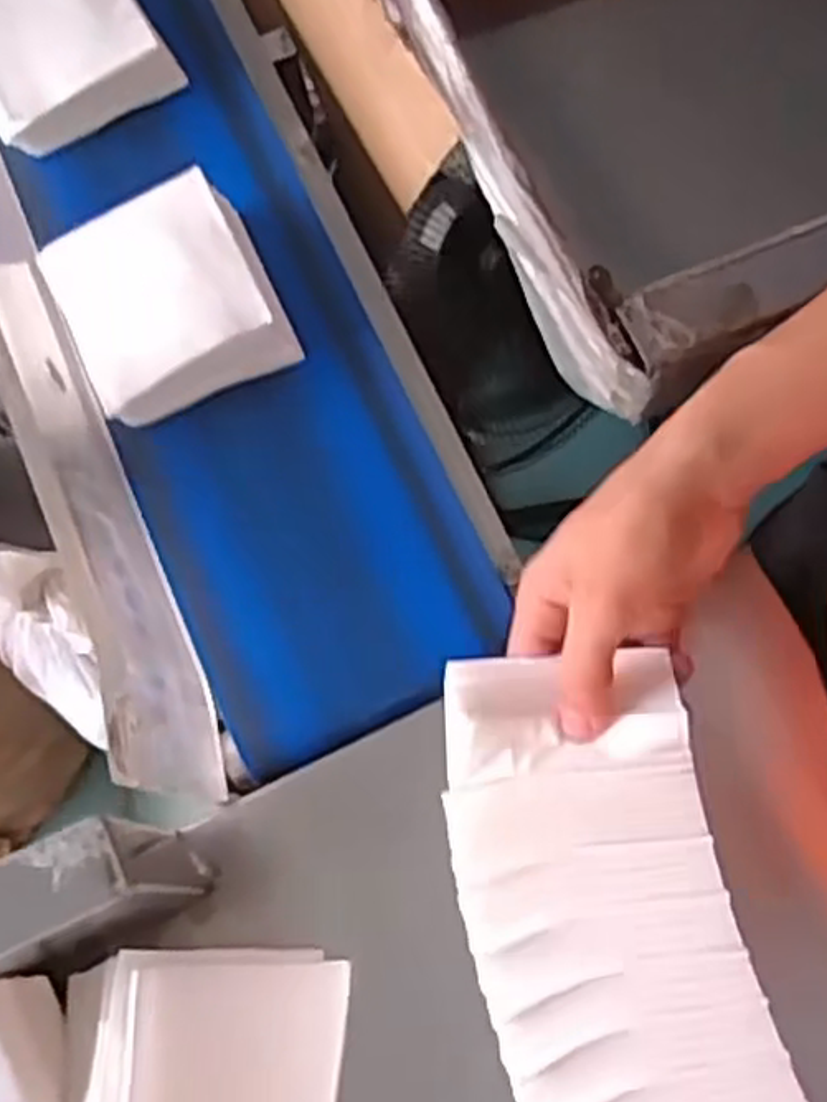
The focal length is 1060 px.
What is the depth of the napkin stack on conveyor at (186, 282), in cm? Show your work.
Endpoints: (124, 203), (213, 396)
True span ~ 10.7 cm
Span in pixels = sqrt((213 - 124)**2 + (396 - 203)**2) = 213 px
Depth = focal length * true span / span in pixels = 1060 * 10.7 / 213 = 53.2 cm
